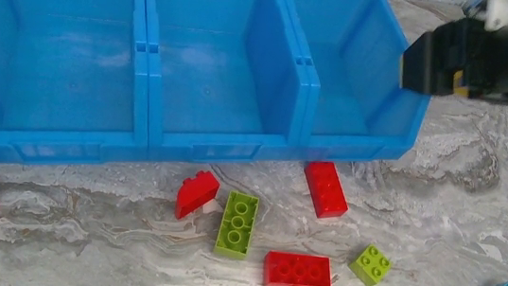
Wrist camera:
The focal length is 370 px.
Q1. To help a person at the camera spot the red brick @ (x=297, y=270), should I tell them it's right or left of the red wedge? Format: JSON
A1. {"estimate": "right"}

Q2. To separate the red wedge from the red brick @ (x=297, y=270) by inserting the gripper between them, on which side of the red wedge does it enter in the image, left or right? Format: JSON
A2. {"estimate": "right"}

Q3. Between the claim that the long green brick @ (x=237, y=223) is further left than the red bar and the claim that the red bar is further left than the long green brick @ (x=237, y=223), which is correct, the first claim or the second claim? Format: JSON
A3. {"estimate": "the first claim"}

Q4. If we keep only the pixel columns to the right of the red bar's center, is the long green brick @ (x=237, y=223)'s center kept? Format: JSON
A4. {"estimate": "no"}

